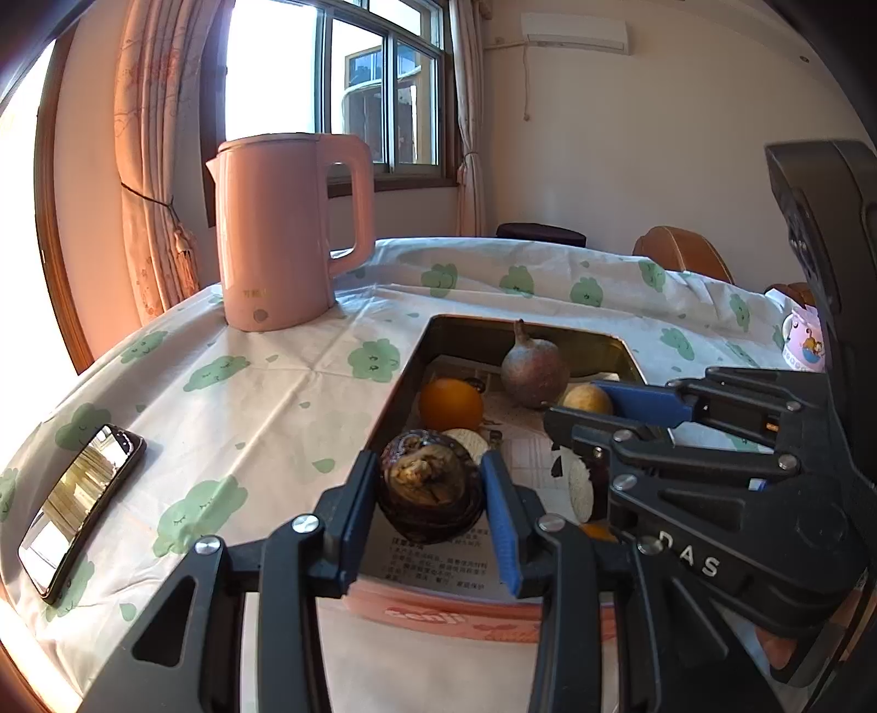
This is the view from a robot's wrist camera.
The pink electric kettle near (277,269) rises eight inches from the table.
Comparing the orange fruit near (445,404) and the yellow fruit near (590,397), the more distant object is the orange fruit.
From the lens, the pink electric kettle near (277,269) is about twelve inches away.
